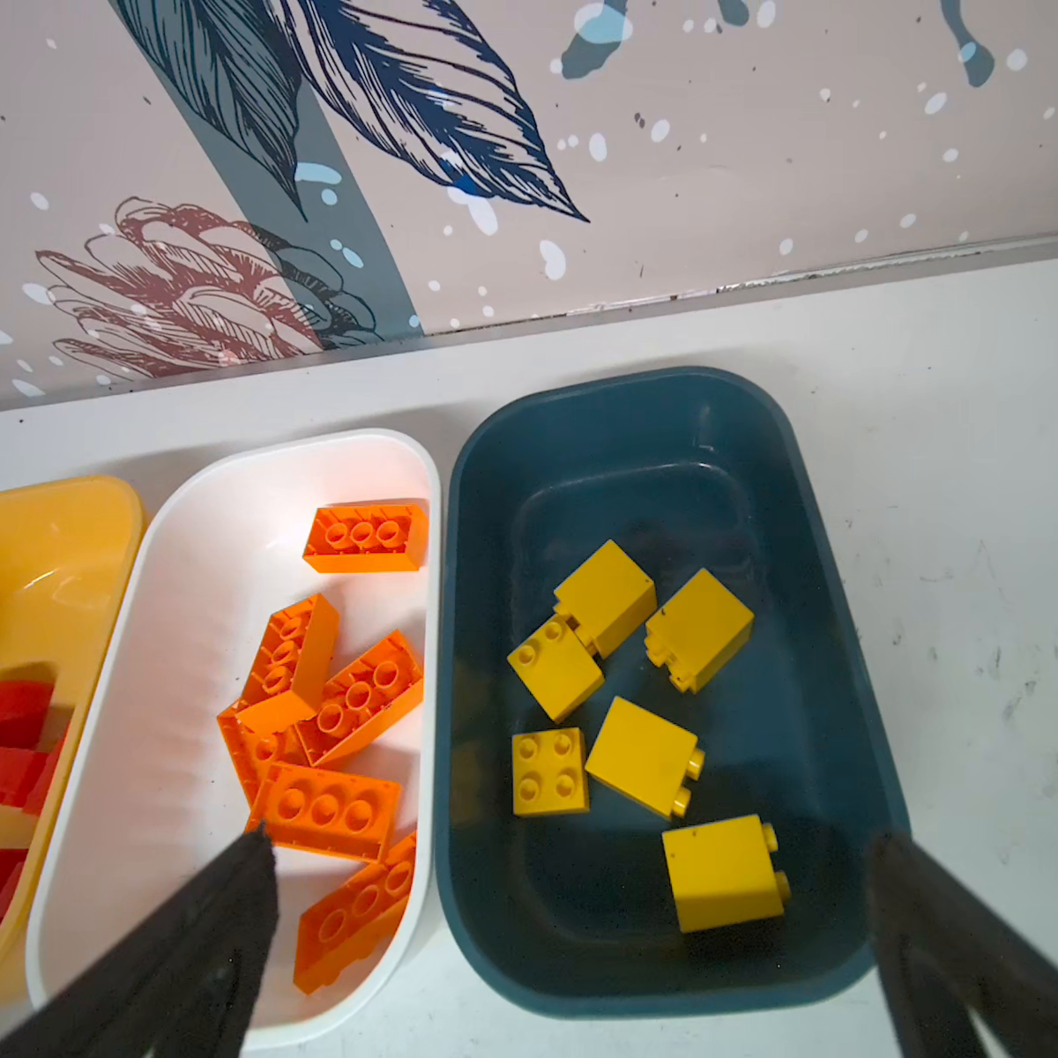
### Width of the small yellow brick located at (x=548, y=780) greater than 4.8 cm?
no

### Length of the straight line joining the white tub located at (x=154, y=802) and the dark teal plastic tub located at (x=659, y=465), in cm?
about 30.1 cm

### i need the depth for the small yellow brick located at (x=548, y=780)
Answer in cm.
about 26.3 cm

